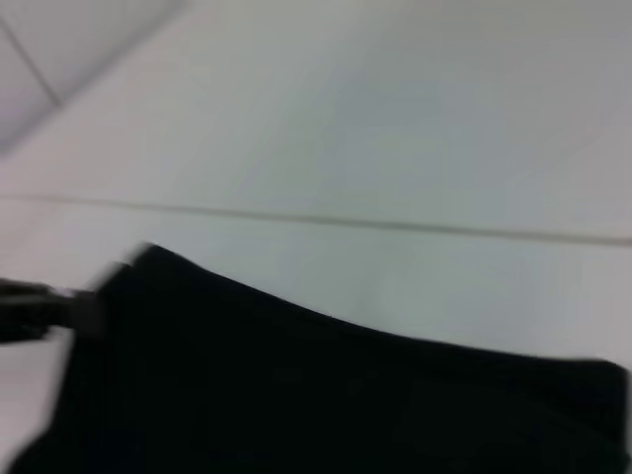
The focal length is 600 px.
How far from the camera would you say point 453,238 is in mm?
370

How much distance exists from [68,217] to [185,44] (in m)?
0.40

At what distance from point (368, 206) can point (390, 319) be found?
11.2 centimetres

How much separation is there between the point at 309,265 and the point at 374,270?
0.162 ft

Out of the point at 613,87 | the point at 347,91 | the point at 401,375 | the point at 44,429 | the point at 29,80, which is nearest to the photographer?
the point at 401,375

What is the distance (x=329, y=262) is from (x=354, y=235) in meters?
0.03

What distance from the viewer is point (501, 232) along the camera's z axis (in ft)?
1.18

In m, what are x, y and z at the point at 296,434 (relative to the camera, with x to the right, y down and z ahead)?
(-0.012, 0.097, 0.298)

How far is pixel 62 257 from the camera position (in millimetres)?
532

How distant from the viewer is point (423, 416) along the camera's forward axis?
11.09 inches

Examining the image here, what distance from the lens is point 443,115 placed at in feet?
1.59

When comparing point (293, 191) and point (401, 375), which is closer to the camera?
point (401, 375)

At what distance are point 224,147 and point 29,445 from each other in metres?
0.32

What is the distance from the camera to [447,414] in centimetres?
27.8

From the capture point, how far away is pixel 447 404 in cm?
28.2

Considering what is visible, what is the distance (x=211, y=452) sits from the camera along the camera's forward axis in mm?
308

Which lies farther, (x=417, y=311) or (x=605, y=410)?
(x=417, y=311)

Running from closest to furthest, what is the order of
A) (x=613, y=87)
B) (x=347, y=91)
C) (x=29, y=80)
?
(x=613, y=87), (x=347, y=91), (x=29, y=80)

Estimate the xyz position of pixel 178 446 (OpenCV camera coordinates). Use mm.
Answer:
(-76, 110, 319)

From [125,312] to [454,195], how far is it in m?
0.24

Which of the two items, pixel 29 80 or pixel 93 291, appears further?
pixel 29 80

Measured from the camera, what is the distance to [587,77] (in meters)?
0.45

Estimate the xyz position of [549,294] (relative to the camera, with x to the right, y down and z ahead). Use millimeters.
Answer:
(118, 29, 312)
